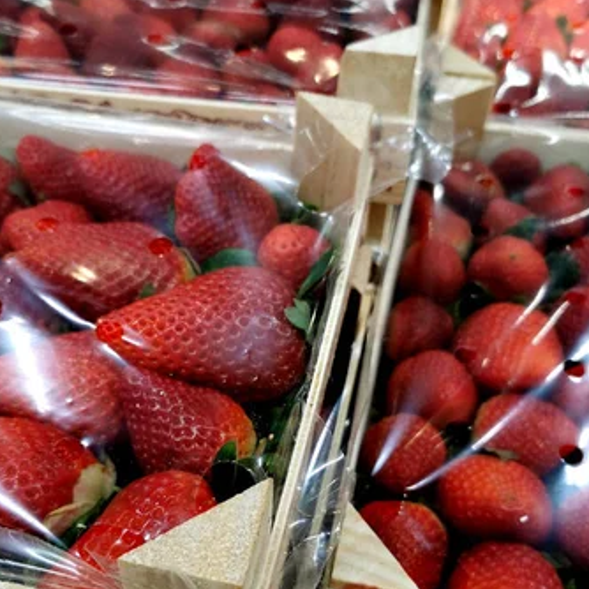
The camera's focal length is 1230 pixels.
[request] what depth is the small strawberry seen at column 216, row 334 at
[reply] 31.2 centimetres
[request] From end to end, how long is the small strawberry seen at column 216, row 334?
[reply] 5.3 centimetres
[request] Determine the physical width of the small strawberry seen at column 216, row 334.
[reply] 3.0 centimetres
